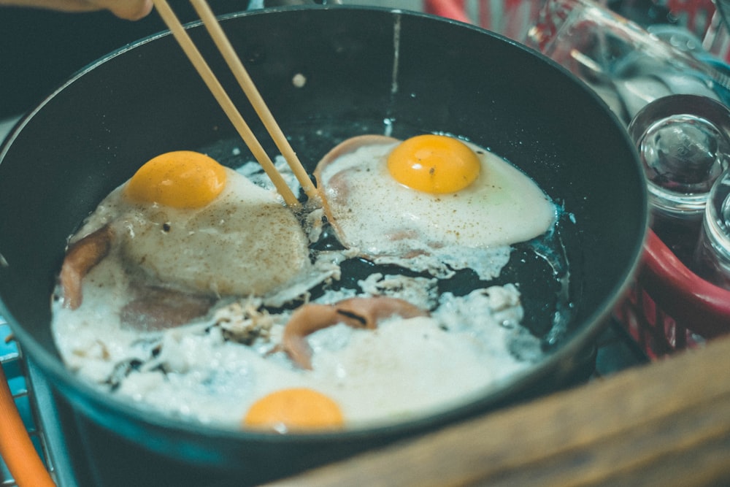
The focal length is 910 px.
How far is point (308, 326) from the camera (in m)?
0.339
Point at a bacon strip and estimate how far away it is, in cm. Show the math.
Pixel: (337, 315)
Opposite edges: (282, 339), (406, 301)
Span in pixels = sqrt((406 - 282)^2 + (339 - 301)^2) = 130 px
Physical span ≈ 4.8 cm
Depth = focal length * physical span / span in pixels = 910 * 4.8 / 130 = 33.6 cm
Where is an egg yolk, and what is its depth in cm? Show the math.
Pixel: (177, 180)
Opposite edges: (126, 186), (225, 176)
Span in pixels = sqrt((225 - 126)^2 + (186 - 176)^2) = 100 px
Physical span ≈ 4.2 cm
Depth = focal length * physical span / span in pixels = 910 * 4.2 / 100 = 38.2 cm
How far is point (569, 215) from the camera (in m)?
0.388
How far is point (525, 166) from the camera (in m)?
0.410
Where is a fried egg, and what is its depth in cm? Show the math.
Pixel: (429, 200)
Opposite edges: (317, 185), (554, 217)
Span in pixels = sqrt((554 - 317)^2 + (217 - 185)^2) = 239 px
Physical span ≈ 10.3 cm
Depth = focal length * physical span / span in pixels = 910 * 10.3 / 239 = 39.2 cm
